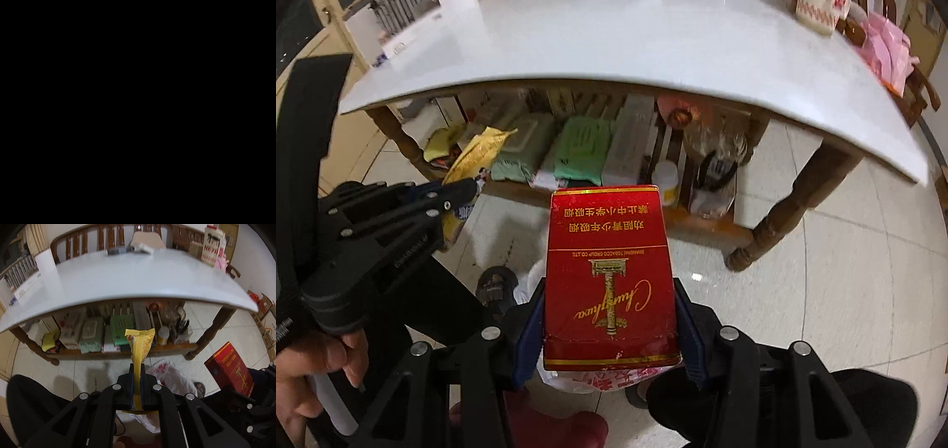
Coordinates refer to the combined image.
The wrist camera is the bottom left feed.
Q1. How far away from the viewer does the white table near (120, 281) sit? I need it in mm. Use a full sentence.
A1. Relative to the camera, the white table near (120, 281) sits at a depth of 159 mm.

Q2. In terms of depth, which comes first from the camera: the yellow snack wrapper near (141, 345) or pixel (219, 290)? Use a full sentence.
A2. The nearer to the camera, of the yellow snack wrapper near (141, 345) and pixel (219, 290), is the yellow snack wrapper near (141, 345).

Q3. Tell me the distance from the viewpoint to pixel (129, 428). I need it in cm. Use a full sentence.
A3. Along the camera's viewing axis, pixel (129, 428) is 41 cm out.

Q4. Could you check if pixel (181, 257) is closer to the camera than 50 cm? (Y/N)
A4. Y

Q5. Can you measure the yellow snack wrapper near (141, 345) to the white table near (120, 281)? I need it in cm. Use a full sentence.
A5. The distance separating the yellow snack wrapper near (141, 345) and the white table near (120, 281) is roughly 12 cm.

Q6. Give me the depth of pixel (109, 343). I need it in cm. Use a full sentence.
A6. The distance from the camera to pixel (109, 343) is 46 cm.

